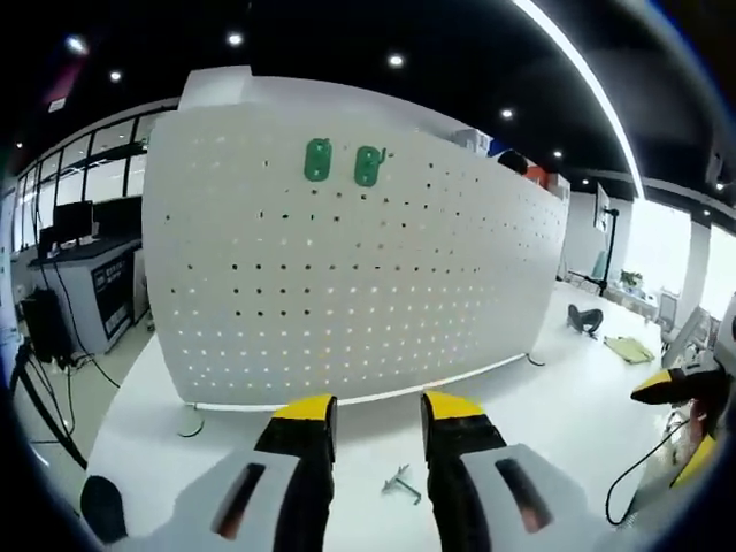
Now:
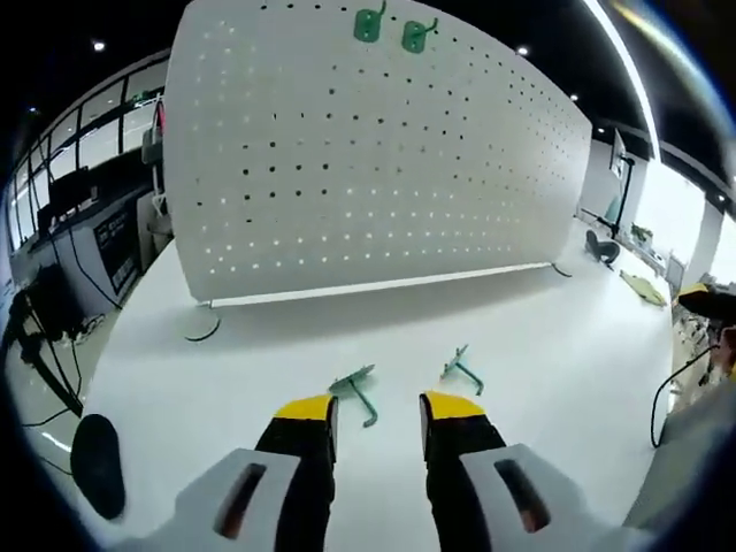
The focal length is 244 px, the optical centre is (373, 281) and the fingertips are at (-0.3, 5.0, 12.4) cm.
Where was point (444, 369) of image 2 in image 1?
[384, 484]
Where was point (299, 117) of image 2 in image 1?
[259, 243]
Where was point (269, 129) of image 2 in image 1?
[234, 250]
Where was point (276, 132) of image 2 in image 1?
[240, 254]
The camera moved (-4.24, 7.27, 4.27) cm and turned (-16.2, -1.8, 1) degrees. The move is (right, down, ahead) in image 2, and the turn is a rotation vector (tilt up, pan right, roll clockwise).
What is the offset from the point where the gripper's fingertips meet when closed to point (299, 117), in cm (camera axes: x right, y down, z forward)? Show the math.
Same point in image 1: (259, 243)
Lens distortion: too large to triangulate
Estimated depth ≈ 17.7 cm
Right of the camera ≈ -6.7 cm
Down from the camera ≈ -14.9 cm
From the fingertips = (right, down, depth) − fingertips = (-6.7, -14.9, 17.7) − (-0.3, 5.0, 12.4) = (-6.4, -19.9, 5.3) cm
Between the fingers? no
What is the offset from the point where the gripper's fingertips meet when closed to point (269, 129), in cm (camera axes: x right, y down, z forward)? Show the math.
Same point in image 1: (234, 250)
Lens distortion: too large to triangulate
Estimated depth ≈ 17.3 cm
Right of the camera ≈ -9.4 cm
Down from the camera ≈ -13.7 cm
From the fingertips = (right, down, depth) − fingertips = (-9.4, -13.7, 17.3) − (-0.3, 5.0, 12.4) = (-9.1, -18.7, 4.9) cm
Between the fingers? no
